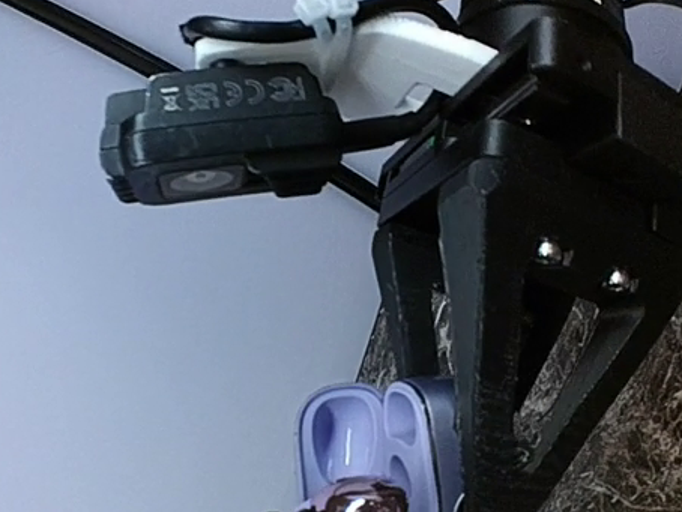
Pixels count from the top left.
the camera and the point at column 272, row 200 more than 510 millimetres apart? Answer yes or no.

yes

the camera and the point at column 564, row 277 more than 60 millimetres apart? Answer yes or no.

yes

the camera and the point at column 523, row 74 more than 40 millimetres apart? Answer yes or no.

yes

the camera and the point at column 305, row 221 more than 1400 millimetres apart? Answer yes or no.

no

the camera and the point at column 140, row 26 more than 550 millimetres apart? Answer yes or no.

yes

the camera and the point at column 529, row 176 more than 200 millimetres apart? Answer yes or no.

no

